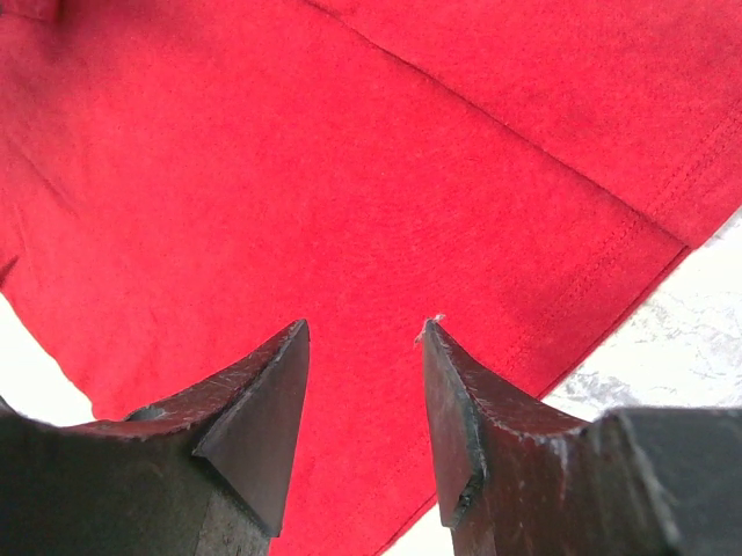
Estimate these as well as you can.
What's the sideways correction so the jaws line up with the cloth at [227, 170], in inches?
Left: 3.4 in.
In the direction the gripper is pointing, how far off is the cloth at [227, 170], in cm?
Approximately 13.7 cm.
